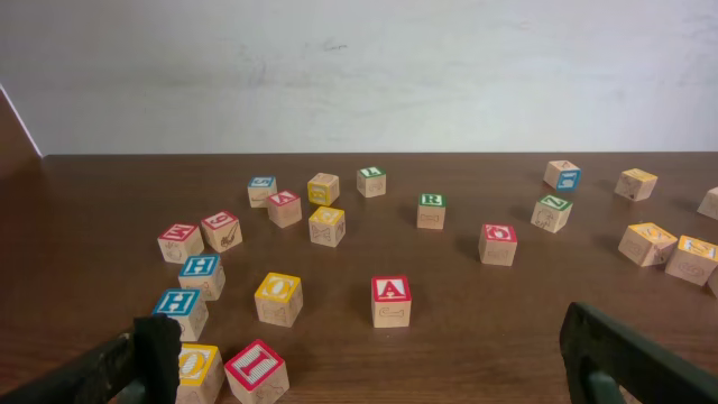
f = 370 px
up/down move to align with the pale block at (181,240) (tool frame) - down: 5 inches
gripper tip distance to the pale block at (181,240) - 13 inches
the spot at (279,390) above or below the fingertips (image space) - below
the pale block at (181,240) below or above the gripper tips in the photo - above
